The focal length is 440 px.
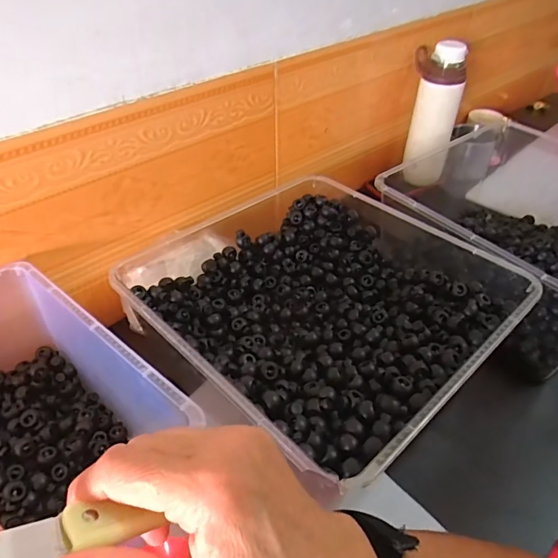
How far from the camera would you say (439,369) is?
0.36 metres

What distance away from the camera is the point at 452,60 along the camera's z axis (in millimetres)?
657

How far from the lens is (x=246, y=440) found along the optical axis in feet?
0.65

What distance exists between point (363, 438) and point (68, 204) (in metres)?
0.37

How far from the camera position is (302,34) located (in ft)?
1.83

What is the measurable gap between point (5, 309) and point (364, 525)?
0.42 m

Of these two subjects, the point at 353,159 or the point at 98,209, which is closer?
the point at 98,209

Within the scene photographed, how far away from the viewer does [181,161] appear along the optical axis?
0.53 metres

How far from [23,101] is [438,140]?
583 mm

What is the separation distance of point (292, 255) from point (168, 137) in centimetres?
19.4

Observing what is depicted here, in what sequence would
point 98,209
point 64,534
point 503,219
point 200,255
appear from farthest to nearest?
point 503,219
point 200,255
point 98,209
point 64,534

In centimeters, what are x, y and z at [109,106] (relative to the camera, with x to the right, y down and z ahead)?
(-16.9, -17.2, 44.0)

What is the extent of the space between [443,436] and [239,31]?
0.49 m

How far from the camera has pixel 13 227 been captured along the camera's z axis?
0.43 m

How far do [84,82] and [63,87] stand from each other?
0.02 m

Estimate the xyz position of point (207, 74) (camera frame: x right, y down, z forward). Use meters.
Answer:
(-0.080, -0.228, 0.498)

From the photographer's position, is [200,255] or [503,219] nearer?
[200,255]

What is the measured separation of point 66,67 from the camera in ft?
1.32

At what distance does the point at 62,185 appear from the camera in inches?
17.49

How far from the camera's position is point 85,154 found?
17.55 inches

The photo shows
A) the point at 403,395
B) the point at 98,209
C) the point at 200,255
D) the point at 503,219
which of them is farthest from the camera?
the point at 503,219

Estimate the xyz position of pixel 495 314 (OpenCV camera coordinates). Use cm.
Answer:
(20.2, 3.3, 41.4)

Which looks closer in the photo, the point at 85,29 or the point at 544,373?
the point at 85,29
